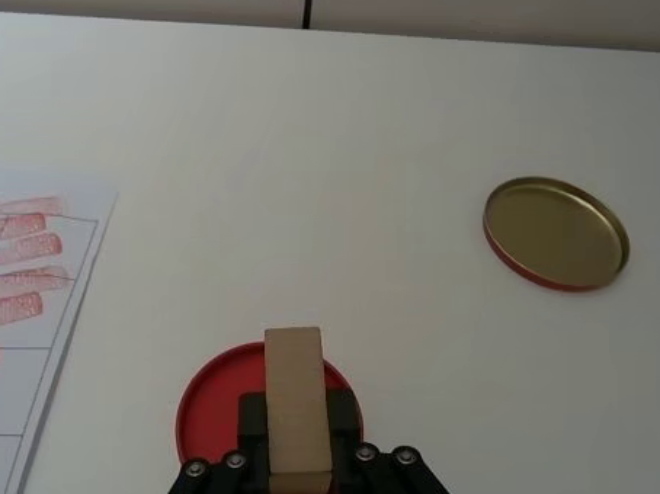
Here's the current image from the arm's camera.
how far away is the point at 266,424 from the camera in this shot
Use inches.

6.2

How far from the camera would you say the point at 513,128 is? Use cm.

32.5

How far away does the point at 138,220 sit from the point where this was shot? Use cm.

24.8

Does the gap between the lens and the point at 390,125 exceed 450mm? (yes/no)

no

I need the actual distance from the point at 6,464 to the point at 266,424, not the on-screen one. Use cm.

9.5

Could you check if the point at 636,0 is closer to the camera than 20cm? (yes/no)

no

